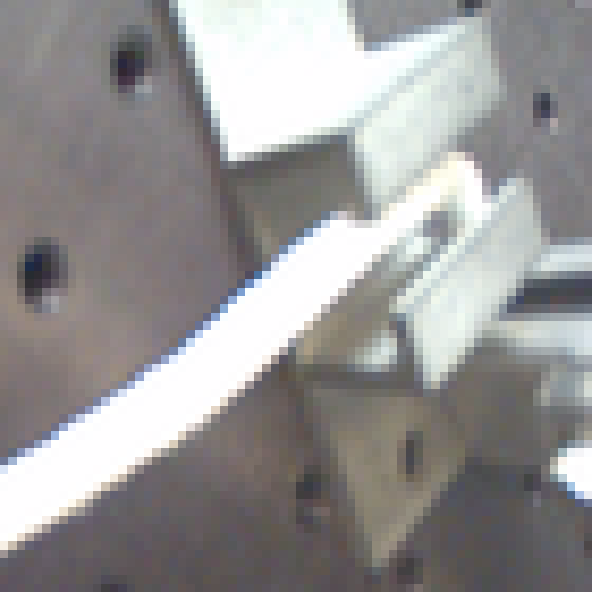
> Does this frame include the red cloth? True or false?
false
> Where in the image can you see a metal bracket fixture? (Use "absent" if it's out of view.)
[291, 38]
